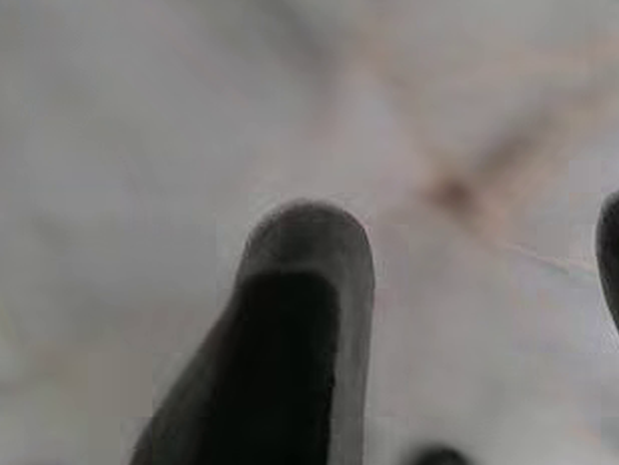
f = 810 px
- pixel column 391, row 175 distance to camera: 66 cm.
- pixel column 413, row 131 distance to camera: 66 cm.
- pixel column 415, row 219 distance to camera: 65 cm.
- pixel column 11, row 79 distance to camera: 82 cm.
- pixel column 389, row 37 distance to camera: 69 cm.
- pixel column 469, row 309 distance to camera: 63 cm.
